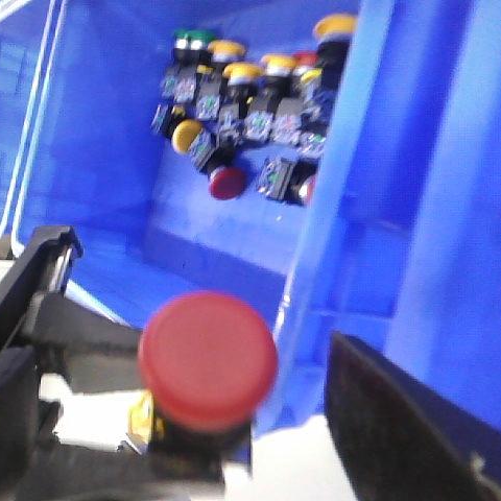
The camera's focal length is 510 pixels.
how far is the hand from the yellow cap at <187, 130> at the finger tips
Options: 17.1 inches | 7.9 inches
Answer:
17.1 inches
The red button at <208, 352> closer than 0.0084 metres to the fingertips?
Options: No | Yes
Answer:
No
